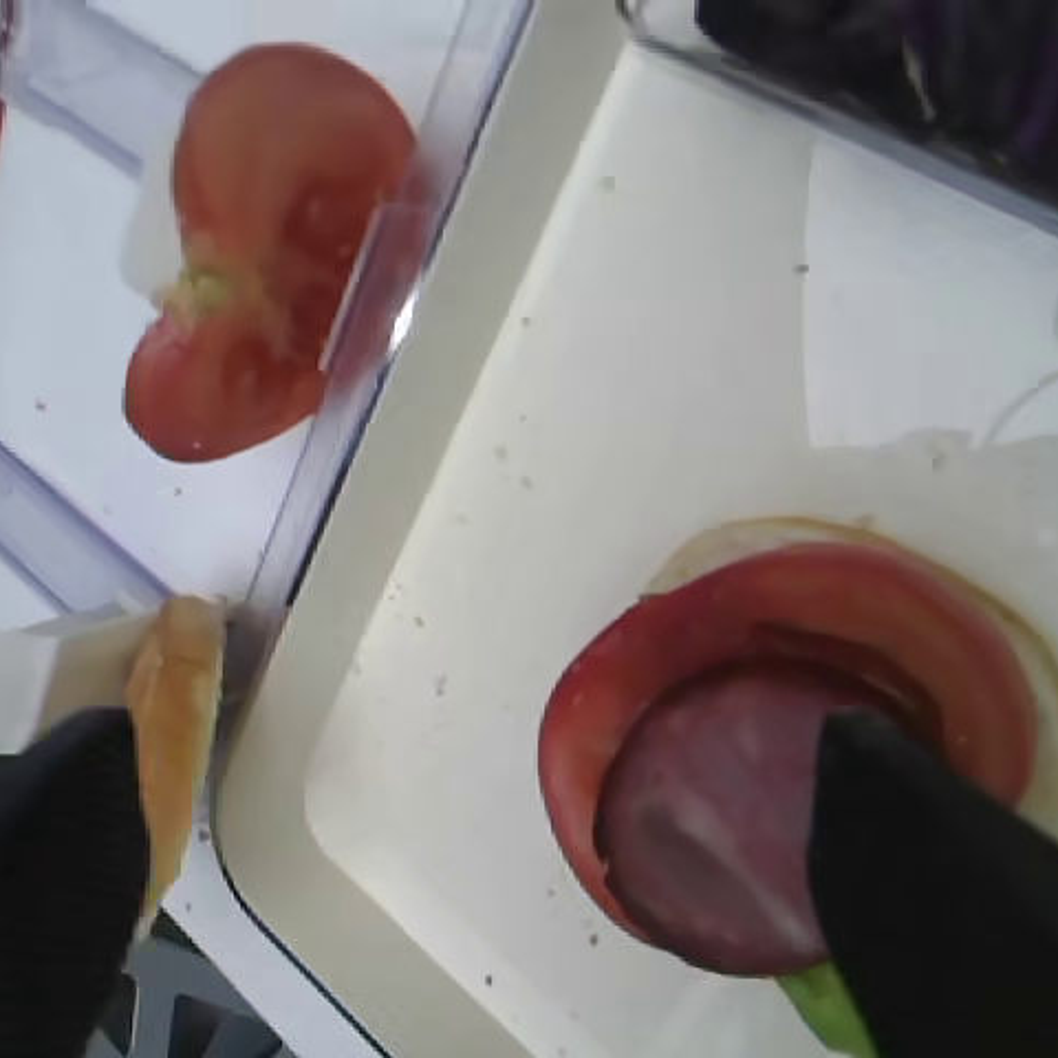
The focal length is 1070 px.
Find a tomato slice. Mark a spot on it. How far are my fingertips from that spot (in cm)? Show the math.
Where the fingertips would meet: at (478, 793), depth ≈ 11.9 cm
Tomato slice: at (294, 144), depth ≈ 21.5 cm
Forward = object depth - fingertip depth = 21.5 - 11.9 = 9.6 cm
Right of the fingertips ≈ -3.7 cm
Down from the fingertips ≈ -10.3 cm
Distance = √(forward² + right² + down²) = √(9.6² + (-3.7)² + (-10.3)²) = 14.6 cm
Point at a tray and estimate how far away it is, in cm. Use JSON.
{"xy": [726, 342], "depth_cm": 21.7}
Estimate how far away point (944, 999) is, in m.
0.090
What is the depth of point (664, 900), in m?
0.195
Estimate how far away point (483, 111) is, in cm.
21.3
